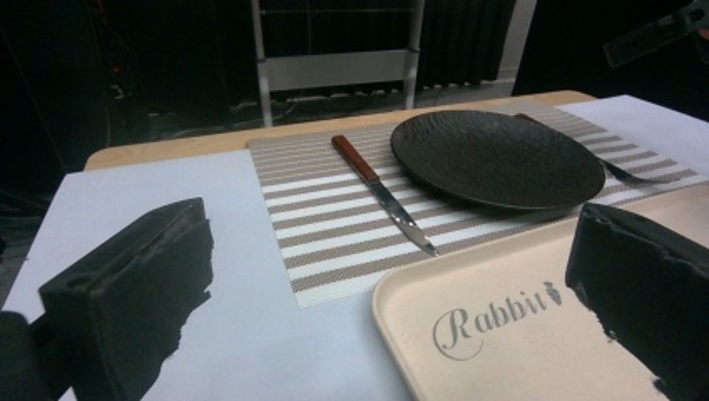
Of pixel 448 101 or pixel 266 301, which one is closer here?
pixel 266 301

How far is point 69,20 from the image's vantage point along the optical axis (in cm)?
109.5

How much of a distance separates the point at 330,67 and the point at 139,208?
5.144ft

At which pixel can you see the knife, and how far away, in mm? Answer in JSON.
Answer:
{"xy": [380, 192], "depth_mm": 334}

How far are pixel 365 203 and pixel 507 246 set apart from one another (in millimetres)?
123

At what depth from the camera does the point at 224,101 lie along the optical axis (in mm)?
1593

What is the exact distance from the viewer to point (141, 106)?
1750 millimetres

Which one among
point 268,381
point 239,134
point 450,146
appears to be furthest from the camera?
point 239,134

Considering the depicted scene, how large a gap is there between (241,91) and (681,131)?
193.6 cm

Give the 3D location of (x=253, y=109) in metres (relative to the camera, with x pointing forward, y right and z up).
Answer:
(2.124, -0.593, 0.538)

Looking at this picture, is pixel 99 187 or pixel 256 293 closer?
pixel 256 293

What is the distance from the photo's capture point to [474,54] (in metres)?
2.444

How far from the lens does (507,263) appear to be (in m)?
0.266

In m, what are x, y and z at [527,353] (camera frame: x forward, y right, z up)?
(0.207, 0.099, -0.087)

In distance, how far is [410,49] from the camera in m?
1.765

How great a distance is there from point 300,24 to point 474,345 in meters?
1.896

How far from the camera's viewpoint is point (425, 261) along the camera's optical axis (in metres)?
0.251

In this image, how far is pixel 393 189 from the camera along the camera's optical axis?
346 mm

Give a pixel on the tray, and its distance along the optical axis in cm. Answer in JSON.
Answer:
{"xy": [502, 333], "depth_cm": 21.7}
